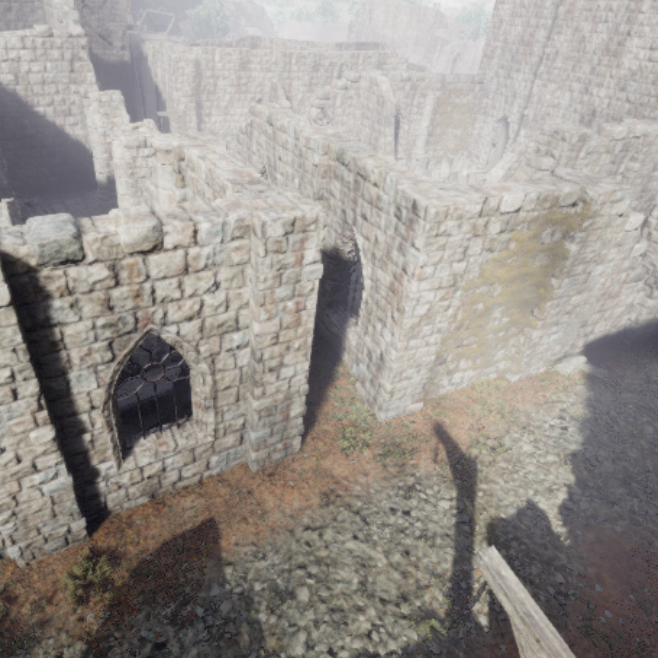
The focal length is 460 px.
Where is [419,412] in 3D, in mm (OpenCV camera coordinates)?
(2448, 2301, 13275)

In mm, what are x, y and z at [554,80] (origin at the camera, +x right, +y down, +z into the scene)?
(12823, -14383, 27859)

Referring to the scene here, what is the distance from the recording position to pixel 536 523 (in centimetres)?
1068

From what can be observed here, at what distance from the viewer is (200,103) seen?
2719cm

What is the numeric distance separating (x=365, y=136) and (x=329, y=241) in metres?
17.3

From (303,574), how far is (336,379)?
6.09 meters

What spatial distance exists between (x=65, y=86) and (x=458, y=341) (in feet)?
71.0

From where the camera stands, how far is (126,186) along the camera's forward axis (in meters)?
15.6

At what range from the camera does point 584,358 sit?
1551 centimetres

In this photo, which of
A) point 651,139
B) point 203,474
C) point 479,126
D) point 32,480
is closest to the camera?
point 32,480

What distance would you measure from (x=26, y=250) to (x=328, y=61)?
94.9 ft

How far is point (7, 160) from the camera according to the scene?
2113 cm

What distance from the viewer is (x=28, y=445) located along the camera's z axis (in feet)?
23.5

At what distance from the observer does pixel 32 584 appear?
832cm

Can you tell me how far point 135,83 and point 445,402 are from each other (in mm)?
35691

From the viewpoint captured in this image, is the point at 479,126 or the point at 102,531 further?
the point at 479,126

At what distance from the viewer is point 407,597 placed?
9.02m

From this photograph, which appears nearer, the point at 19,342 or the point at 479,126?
the point at 19,342

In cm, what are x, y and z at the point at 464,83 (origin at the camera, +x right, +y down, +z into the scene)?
(875, -1623, 3124)

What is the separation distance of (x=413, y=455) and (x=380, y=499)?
5.17ft

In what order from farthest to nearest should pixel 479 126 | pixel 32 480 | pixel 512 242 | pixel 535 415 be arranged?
pixel 479 126
pixel 535 415
pixel 512 242
pixel 32 480

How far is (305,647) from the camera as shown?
319 inches

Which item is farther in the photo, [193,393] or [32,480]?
[193,393]
